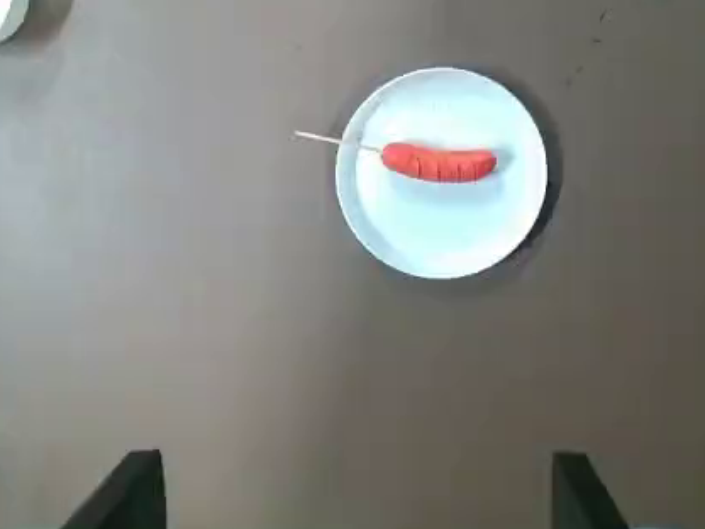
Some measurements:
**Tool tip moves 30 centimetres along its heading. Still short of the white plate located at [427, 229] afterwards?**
yes

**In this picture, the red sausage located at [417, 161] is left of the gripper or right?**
Pretty sure it's right.

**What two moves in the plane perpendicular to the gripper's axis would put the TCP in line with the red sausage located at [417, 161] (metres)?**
Move the gripper 0.023 metres right and 0.064 metres up.

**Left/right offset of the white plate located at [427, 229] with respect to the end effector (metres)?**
I'd say 0.033 metres right.

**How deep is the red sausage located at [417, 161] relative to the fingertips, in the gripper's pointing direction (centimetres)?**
Looks like 41.4 centimetres.

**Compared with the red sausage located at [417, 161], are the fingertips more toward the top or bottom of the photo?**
The fingertips are closer to the bottom edge than the red sausage located at [417, 161].

